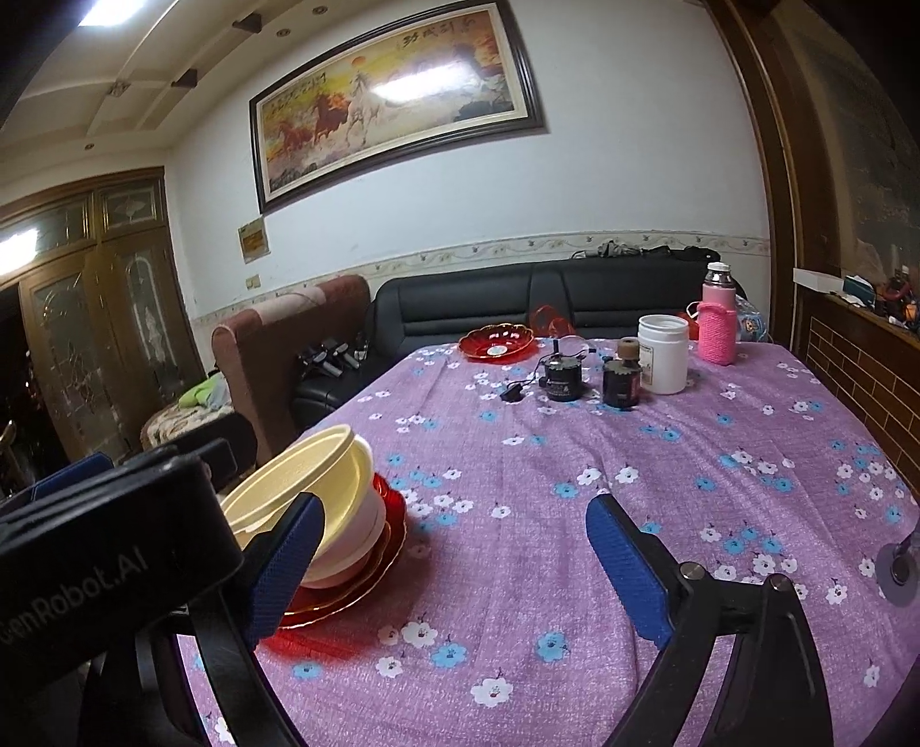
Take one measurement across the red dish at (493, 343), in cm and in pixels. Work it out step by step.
Real span ~ 16.3 cm
Opposite edges: (459, 343), (533, 343)
Span in pixels = 533 - 459 = 74 px
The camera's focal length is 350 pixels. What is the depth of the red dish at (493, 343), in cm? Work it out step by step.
Depth = focal length * real span / span in pixels = 350 * 16.3 / 74 = 77.1 cm
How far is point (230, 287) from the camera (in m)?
2.348
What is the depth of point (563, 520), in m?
0.303
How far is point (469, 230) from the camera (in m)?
1.694
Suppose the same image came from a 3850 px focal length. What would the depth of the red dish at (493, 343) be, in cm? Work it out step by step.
Depth = focal length * real span / span in pixels = 3850 * 16.3 / 74 = 848.0 cm
